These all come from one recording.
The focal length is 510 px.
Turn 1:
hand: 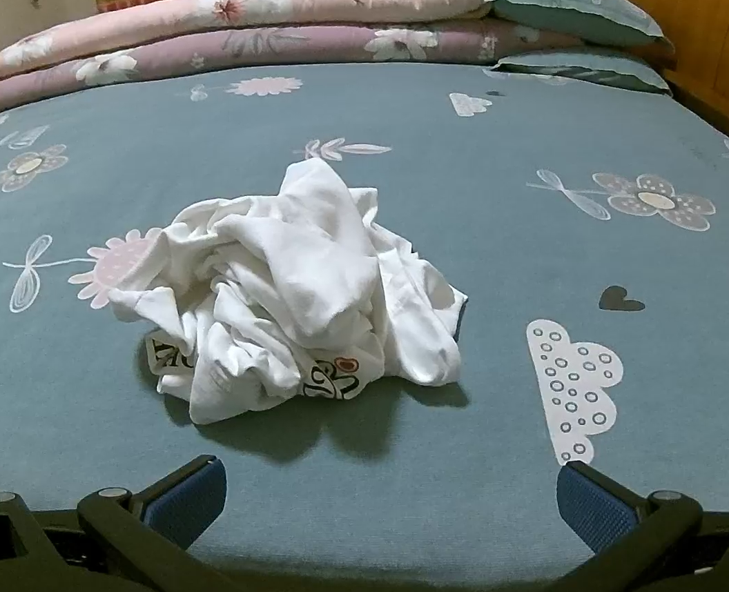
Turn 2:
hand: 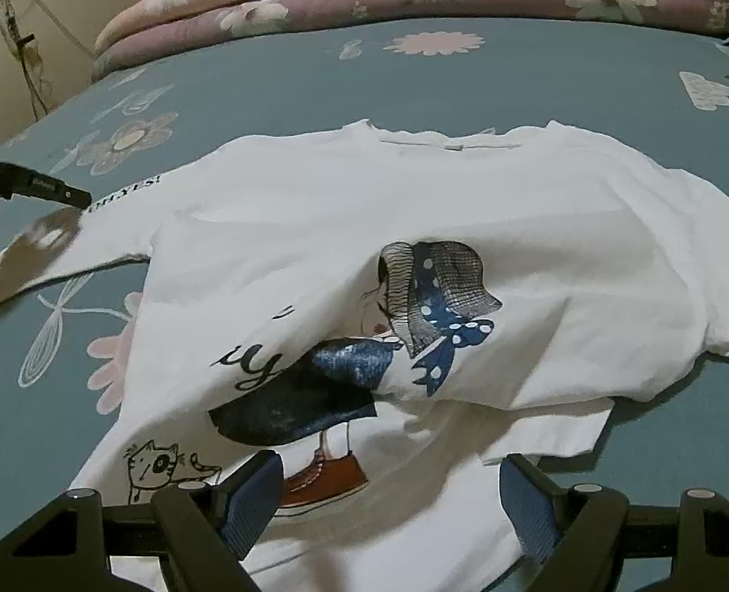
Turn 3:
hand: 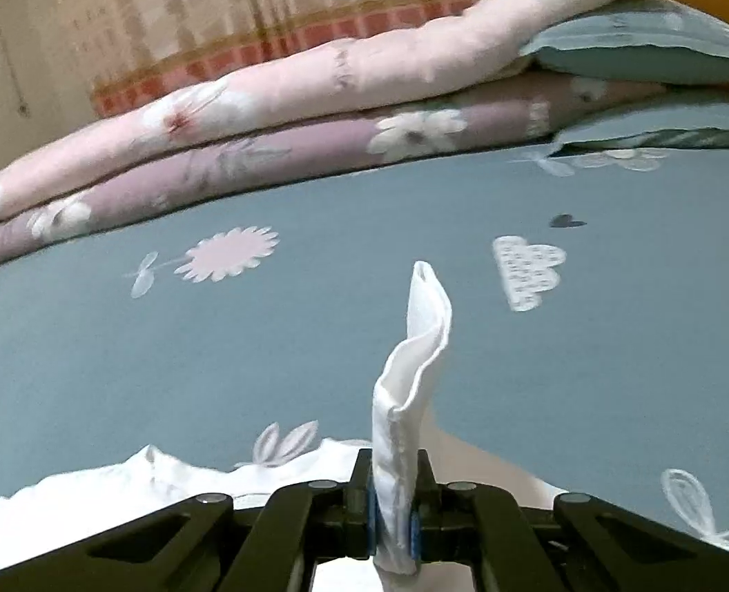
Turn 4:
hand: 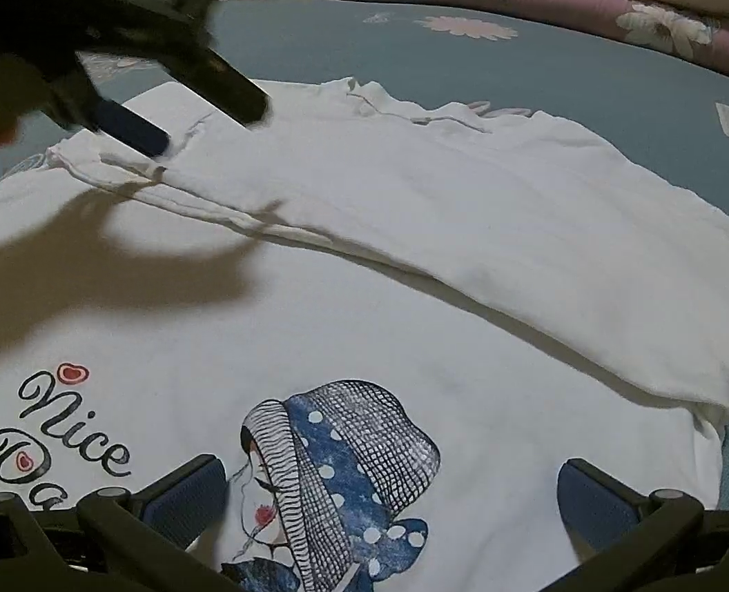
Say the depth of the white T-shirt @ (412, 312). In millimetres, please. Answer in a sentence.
The white T-shirt @ (412, 312) lies at roughly 196 mm from the camera.
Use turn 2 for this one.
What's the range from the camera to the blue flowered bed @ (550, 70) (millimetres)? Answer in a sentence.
Measured from the camera, the blue flowered bed @ (550, 70) is 562 mm away.
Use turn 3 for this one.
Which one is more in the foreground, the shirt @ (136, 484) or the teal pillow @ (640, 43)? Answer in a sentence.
Looking at the shirt @ (136, 484) and the teal pillow @ (640, 43), what sits nearer the lens is the shirt.
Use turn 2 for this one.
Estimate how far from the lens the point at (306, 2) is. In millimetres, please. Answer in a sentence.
The range from the camera to the point at (306, 2) is 988 mm.
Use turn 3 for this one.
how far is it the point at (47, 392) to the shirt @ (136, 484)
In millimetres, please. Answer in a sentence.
The 3D distance between the point at (47, 392) and the shirt @ (136, 484) comes to 251 mm.
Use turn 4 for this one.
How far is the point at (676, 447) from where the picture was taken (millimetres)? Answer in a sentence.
In camera coordinates, the point at (676, 447) has a depth of 138 mm.
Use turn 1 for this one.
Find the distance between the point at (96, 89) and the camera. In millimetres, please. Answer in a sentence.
Relative to the camera, the point at (96, 89) sits at a depth of 1139 mm.
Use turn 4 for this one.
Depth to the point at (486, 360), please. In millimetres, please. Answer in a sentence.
The distance from the camera to the point at (486, 360) is 175 mm.
